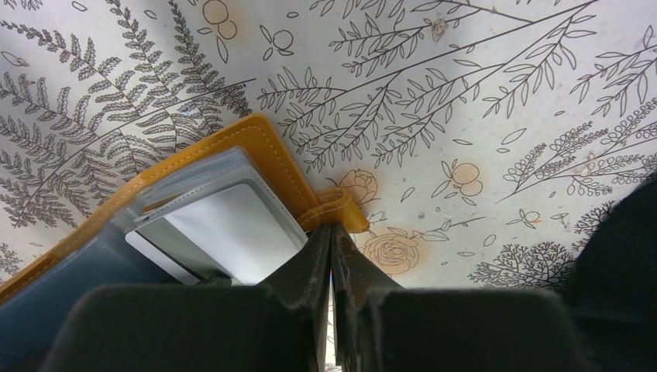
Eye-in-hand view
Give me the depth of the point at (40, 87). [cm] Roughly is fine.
13
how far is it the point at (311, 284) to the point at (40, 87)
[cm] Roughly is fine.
14
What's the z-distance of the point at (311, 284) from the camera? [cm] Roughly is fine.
8
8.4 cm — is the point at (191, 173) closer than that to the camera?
Nope
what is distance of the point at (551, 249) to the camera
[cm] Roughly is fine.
15
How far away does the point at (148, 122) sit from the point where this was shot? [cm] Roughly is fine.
14
